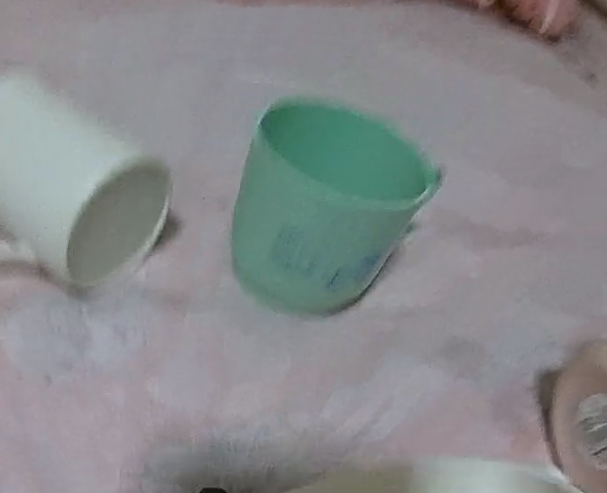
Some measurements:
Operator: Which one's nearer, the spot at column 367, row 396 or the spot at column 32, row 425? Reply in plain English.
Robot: I'd say the spot at column 32, row 425.
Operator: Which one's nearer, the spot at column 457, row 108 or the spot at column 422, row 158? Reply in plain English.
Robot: I'd say the spot at column 422, row 158.
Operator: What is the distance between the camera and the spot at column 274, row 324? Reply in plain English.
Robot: Close to 275 mm.
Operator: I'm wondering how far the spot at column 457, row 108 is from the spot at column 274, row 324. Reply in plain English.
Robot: I get 385 mm.
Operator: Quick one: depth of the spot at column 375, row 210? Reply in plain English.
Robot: Around 242 mm.
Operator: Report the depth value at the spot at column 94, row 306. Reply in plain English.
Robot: It's 259 mm away.
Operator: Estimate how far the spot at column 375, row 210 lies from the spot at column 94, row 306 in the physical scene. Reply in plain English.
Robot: ~142 mm
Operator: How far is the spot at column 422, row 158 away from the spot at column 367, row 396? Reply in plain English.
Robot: Roughly 126 mm in a straight line.
